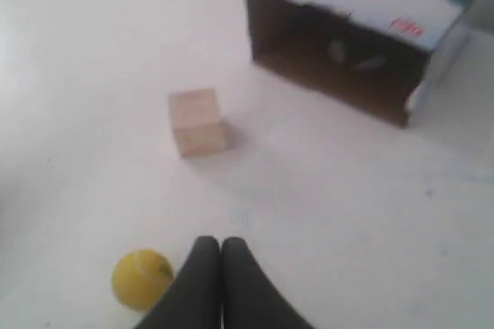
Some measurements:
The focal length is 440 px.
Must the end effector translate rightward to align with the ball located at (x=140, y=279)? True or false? False
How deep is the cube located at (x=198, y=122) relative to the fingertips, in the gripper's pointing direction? 39.1 centimetres
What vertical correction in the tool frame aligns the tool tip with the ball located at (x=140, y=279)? Down by 18.9 centimetres
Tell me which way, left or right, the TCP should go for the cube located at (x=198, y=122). Left
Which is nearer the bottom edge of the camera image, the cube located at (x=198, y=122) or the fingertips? The fingertips
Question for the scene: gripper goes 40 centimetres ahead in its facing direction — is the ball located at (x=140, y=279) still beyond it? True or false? False
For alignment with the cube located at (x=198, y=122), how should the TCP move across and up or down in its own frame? Left by 1.7 centimetres, down by 7.0 centimetres
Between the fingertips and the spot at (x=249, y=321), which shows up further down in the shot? The spot at (x=249, y=321)
